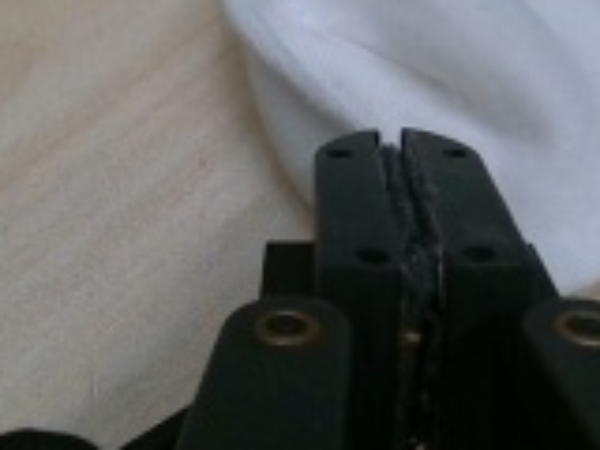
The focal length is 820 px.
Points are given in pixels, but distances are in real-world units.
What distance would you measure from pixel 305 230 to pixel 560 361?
5.6cm

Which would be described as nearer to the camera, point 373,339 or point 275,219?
point 373,339

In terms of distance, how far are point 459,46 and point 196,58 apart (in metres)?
0.043

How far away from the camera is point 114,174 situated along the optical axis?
120 mm

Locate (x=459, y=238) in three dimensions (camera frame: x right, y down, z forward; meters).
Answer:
(0.015, 0.001, 0.077)

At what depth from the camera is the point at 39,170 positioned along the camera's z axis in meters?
0.120

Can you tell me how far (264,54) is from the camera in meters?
0.111

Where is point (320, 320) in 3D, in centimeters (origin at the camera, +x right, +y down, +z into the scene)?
(0.2, 0.8, 6.8)

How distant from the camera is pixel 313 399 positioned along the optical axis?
0.196 ft

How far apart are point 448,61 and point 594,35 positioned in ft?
0.089

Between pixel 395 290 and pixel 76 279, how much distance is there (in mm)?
56

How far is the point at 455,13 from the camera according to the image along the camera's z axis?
0.110 metres

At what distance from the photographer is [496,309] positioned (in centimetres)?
7.3

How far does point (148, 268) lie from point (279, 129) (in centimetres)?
2.6

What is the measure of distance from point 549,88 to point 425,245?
4.0 centimetres

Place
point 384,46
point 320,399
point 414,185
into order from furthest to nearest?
point 384,46 > point 414,185 > point 320,399

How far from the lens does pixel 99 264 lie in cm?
11.4

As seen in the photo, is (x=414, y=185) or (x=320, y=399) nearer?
(x=320, y=399)

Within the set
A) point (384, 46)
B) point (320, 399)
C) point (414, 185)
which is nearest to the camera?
point (320, 399)

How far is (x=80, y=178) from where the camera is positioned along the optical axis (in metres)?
0.119

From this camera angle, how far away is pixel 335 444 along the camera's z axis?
0.056 metres

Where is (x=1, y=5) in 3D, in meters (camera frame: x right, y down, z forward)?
(-0.048, -0.036, 0.131)
